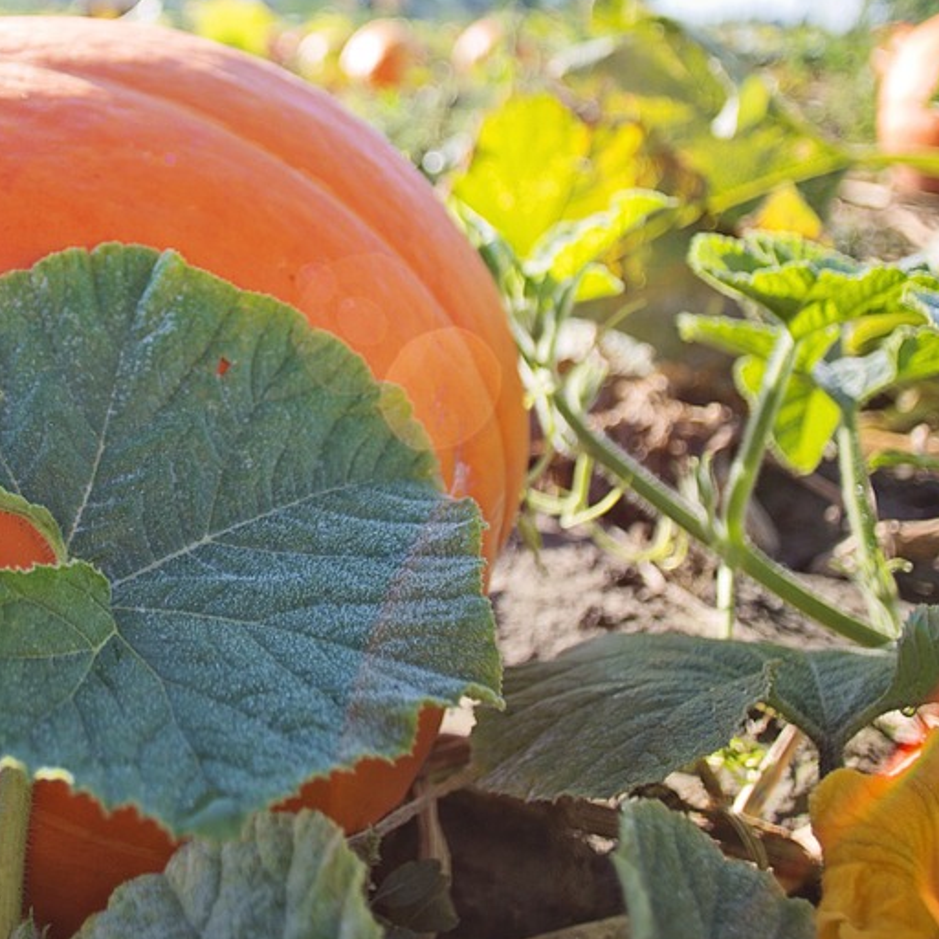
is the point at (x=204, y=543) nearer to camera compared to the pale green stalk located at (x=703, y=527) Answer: Yes
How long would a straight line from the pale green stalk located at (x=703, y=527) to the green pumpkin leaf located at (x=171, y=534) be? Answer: 0.352 m
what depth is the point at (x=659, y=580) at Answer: 0.841 m
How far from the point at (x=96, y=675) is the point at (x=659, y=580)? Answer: 0.522 m
